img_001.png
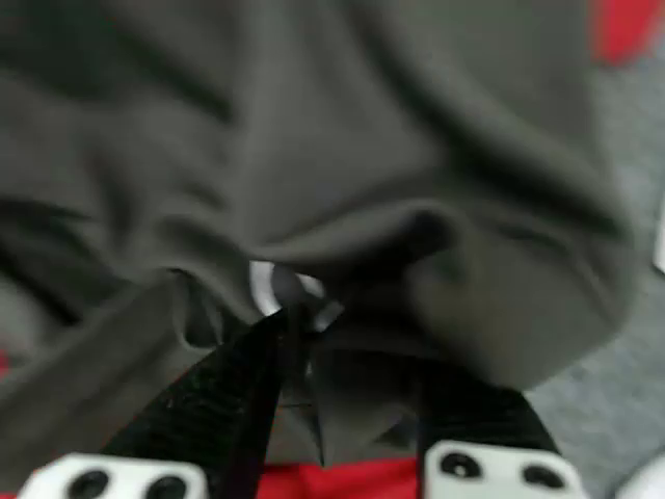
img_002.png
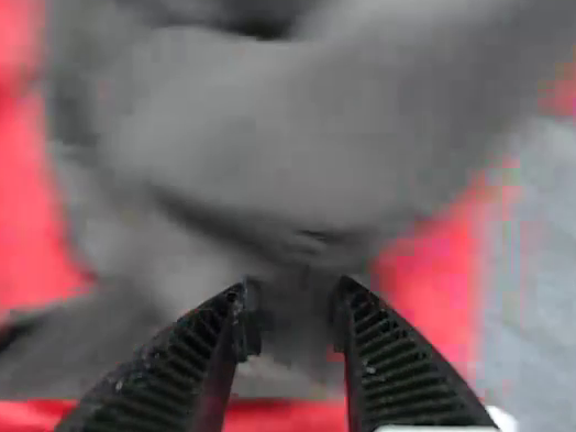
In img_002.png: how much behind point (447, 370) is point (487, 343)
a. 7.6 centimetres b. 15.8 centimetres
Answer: a
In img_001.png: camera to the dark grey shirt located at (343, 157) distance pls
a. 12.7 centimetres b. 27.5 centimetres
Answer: a
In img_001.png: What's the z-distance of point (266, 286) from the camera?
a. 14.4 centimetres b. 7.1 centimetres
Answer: a
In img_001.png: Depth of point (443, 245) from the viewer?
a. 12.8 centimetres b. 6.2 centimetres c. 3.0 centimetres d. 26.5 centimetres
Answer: a
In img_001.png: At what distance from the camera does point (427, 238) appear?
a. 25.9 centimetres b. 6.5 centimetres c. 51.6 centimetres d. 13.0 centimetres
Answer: d
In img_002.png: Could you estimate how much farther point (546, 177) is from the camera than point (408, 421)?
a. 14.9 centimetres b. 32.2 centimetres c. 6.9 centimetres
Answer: c
